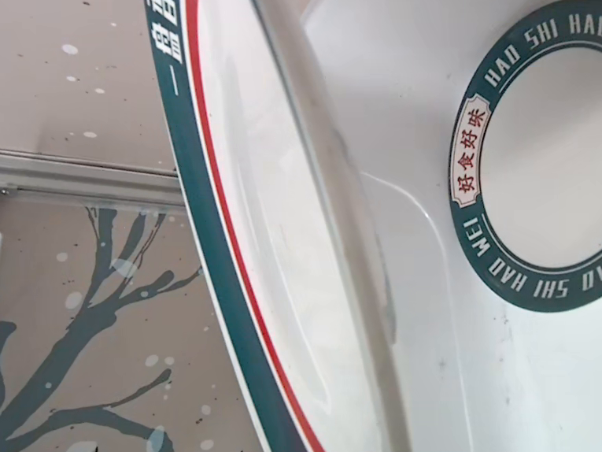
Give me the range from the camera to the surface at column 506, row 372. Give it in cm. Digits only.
34.2
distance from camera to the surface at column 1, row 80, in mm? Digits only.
589
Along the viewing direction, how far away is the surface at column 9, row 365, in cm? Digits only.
67.3
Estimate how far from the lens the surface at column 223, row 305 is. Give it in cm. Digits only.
23.5
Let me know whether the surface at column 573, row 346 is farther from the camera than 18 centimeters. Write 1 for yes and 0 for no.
1
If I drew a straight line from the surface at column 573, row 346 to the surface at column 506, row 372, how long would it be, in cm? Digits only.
5.7
